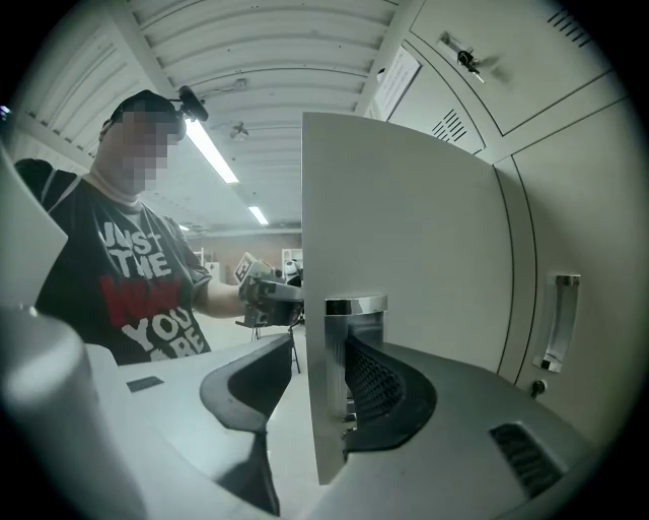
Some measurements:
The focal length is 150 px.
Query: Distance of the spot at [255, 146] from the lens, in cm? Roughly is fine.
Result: Looks like 173 centimetres.
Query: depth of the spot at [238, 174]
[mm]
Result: About 2283 millimetres.
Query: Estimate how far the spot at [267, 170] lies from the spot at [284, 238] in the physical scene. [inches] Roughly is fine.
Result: ~110 inches
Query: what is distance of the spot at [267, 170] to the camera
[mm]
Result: The depth is 2313 millimetres.
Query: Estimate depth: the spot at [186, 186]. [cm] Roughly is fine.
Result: It's roughly 228 centimetres from the lens.
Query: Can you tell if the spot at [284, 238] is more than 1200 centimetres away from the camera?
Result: Nope.
